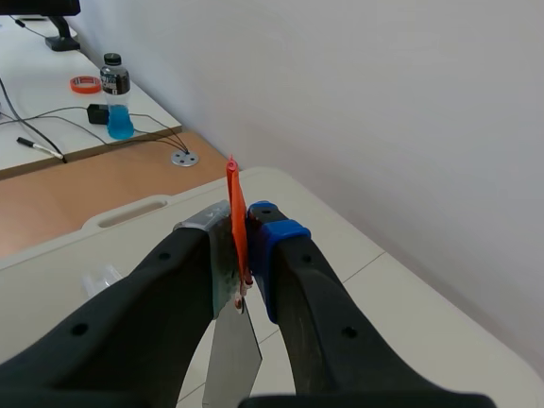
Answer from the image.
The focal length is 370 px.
Which sits further from the lens, point (398, 69) or point (206, 5)?
A: point (206, 5)
B: point (398, 69)
A
What distance is point (495, 158) from the camera at?
A: 249 mm
B: 533 mm
B
I want to know how far point (522, 405) is from the camera.
A: 241 mm
B: 411 mm
C: 141 mm
B
